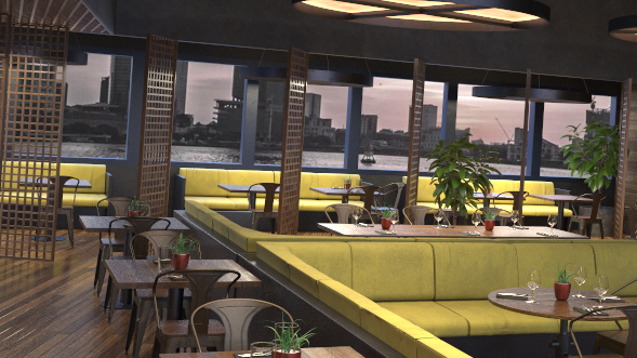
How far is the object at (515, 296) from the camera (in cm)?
625.6
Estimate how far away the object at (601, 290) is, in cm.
605.8
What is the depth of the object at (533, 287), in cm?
611.0
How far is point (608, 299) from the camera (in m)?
6.346
